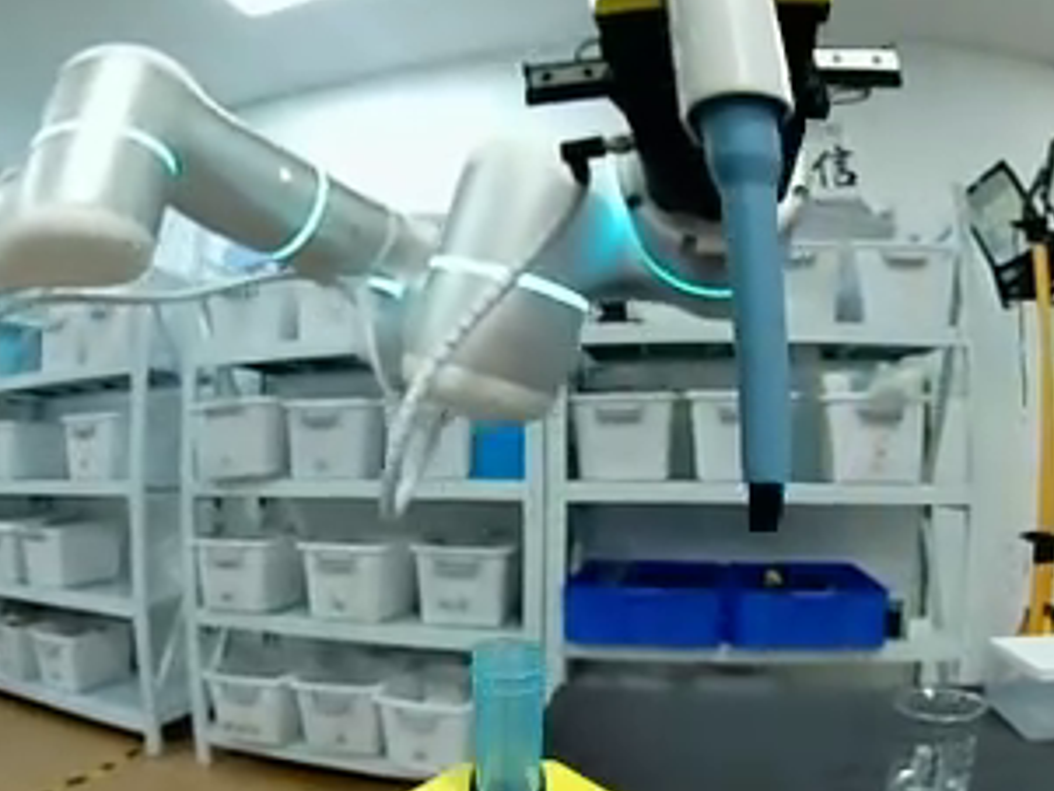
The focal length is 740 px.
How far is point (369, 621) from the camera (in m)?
2.100
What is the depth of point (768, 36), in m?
0.128
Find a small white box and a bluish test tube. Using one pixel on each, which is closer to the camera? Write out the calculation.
Small white box: at (362, 579), depth ≈ 209.0 cm
Bluish test tube: at (516, 691), depth ≈ 10.6 cm
Comparison: 10.6 < 209.0
Closer: bluish test tube
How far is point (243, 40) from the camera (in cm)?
232.8
